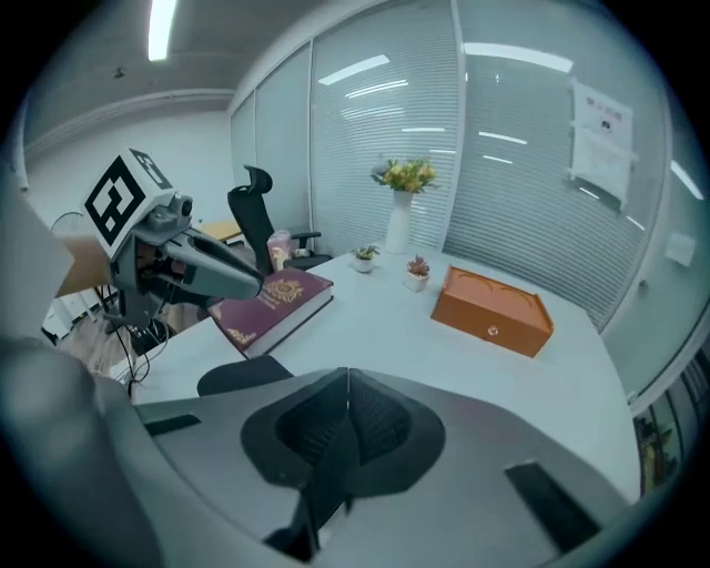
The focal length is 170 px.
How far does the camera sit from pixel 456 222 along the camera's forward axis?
75.6cm

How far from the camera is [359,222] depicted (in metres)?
1.142

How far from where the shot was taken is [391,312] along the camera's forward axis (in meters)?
0.352

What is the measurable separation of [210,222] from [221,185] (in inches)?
25.49

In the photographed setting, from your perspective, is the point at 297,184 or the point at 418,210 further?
the point at 297,184

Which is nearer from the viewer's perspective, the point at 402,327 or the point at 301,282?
the point at 402,327

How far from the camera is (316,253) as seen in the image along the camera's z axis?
155.3 centimetres

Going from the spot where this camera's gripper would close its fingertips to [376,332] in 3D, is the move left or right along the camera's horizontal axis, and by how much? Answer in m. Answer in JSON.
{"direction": "right", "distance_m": 0.054}

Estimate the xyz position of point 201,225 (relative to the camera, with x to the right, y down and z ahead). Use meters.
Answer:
(-1.511, -0.607, 1.297)

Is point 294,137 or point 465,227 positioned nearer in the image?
point 465,227

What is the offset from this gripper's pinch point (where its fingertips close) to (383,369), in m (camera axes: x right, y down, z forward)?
(0.056, 0.076, 0.130)

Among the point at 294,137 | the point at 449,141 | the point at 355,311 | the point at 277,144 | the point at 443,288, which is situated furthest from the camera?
the point at 277,144

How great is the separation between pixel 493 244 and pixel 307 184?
1.399 meters

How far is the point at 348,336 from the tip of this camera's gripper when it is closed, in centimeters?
19.1

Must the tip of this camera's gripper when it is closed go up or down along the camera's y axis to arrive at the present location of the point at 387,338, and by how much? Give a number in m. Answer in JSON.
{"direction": "down", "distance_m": 0.043}

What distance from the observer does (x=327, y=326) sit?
0.313 meters

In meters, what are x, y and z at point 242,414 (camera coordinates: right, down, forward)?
(-0.039, 0.046, 0.045)

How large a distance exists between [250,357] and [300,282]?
7.22 inches

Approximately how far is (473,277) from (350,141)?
1120 mm

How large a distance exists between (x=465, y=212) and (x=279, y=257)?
42.13 inches

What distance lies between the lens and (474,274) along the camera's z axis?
1.181 feet

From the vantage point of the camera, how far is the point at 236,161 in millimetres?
1953

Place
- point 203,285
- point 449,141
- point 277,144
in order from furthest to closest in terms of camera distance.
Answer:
point 277,144
point 449,141
point 203,285

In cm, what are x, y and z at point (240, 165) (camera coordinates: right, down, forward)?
(-168.0, -181.8, 192.9)

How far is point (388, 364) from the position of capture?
9.66 inches

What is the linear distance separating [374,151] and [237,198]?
823 mm

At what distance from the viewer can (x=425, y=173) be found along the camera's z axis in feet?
1.564
